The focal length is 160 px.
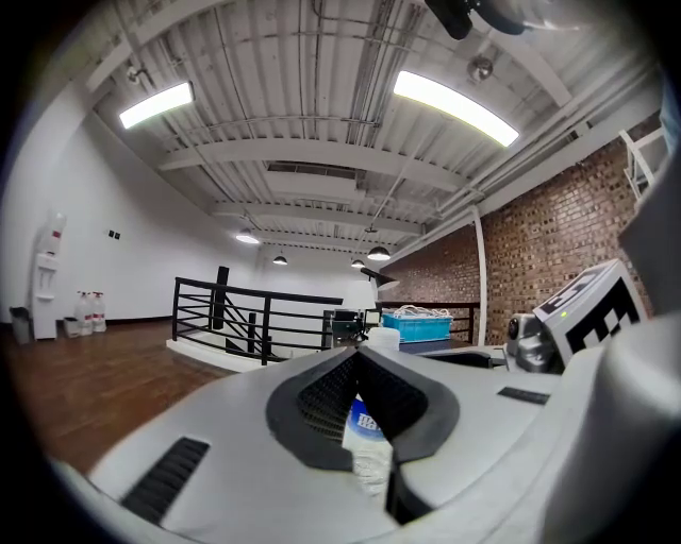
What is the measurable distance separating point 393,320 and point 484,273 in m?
1.891

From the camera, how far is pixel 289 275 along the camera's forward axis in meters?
4.920

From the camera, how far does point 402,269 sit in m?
4.491

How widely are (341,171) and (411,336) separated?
2210 millimetres

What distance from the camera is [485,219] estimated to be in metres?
1.956

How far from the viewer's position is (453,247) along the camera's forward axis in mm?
2648

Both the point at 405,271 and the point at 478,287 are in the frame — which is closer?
the point at 478,287

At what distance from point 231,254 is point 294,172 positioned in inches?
135.84

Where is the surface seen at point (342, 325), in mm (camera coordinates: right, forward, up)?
(-53, 1116, -407)

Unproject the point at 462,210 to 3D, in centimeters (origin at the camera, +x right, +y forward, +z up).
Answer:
(187.9, 227.4, 97.7)

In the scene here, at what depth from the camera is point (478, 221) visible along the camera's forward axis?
1.986m

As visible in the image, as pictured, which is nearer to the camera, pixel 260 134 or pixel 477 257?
pixel 260 134

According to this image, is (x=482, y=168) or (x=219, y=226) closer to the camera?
(x=482, y=168)

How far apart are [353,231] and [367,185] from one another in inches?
73.33

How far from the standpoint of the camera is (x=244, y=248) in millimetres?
4350

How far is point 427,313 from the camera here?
1017mm

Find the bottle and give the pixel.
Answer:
(369, 425)

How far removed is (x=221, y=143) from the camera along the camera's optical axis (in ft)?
4.948
